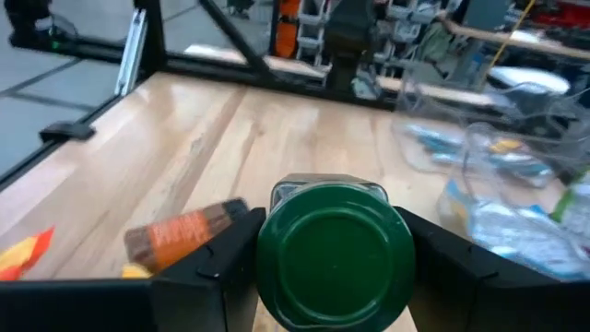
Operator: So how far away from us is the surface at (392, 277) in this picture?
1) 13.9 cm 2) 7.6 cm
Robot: 2)
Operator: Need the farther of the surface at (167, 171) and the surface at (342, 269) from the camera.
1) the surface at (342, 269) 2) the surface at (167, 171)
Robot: 2)
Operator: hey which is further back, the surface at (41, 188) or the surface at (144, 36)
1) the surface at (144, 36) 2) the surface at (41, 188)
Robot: 1)
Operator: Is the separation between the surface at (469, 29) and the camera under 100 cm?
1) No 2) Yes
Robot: 1)
